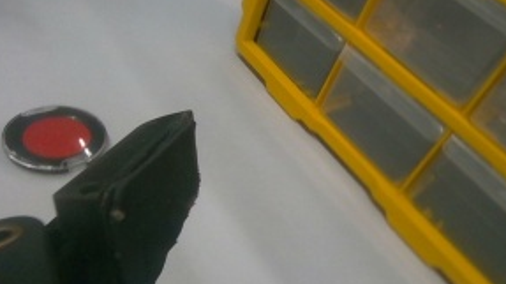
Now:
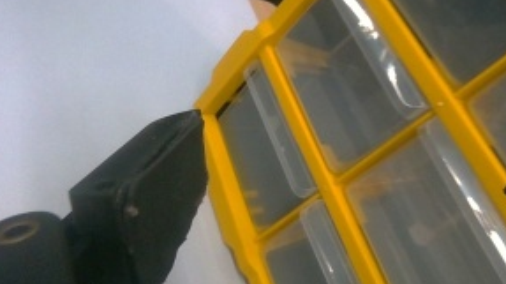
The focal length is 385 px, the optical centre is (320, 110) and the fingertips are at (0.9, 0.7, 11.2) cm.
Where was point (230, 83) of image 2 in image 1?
[258, 5]
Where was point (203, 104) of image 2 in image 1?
[241, 34]
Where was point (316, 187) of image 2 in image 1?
[342, 36]
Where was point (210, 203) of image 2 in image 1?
[270, 97]
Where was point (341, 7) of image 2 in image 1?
out of view
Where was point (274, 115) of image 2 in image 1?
[298, 8]
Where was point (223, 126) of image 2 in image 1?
[263, 46]
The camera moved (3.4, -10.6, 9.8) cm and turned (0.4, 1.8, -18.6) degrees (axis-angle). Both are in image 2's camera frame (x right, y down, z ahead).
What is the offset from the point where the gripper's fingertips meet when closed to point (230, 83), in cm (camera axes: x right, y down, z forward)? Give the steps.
In image 1: (258, 5)
Lens distortion: small
Corrected for the turn = (258, 5) rotated by (-0.4, -1.8, 18.6) degrees = (282, -9)
Shift in y = -9 - 83 = -92 px
Pixels from centre = -9 - 110 = -119 px
Depth = (focal length * move down - pixels from centre * move ahead) / shift = (385 * (-10.6) - (-119) * 9.8) / (-92) = (-4081 - (-1166.2)) / (-92) = -2914.8 / (-92) = 31.7 cm
Right of the camera = (x - centre x) * depth / focal length = (230 - 320) * 31.7 / 385 = -7.4 cm
Down from the camera = (y - centre y) * depth / focal length = (83 - 110) * 31.7 / 385 = -2.2 cm
Offset = (right, down, depth) - fingertips = (-7.4, -2.2, 31.7) - (0.9, 0.7, 11.2) = (-8.3, -2.9, 20.5) cm
Would the fingertips close on that exact spot? no
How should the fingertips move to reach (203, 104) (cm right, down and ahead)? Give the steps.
In image 1: (241, 34)
Lens distortion: small
Corrected for the turn = (241, 34) rotated by (-0.4, -1.8, 18.6) degrees = (257, 13)
Shift in y = 13 - 104 = -91 px
Pixels from centre = 13 - 110 = -97 px
Depth = (focal length * move down - pixels from centre * move ahead) / shift = (385 * (-10.6) - (-97) * 9.8) / (-91) = (-4081 - (-950.6)) / (-91) = -3130.4 / (-91) = 34.4 cm
Right of the camera = (x - centre x) * depth / focal length = (203 - 320) * 34.4 / 385 = -10.5 cm
Down from the camera = (y - centre y) * depth / focal length = (104 - 110) * 34.4 / 385 = -0.5 cm
Offset = (right, down, depth) - fingertips = (-10.5, -0.5, 34.4) - (0.9, 0.7, 11.2) = (-11.4, -1.2, 23.2) cm
Would the fingertips close on that exact spot? no
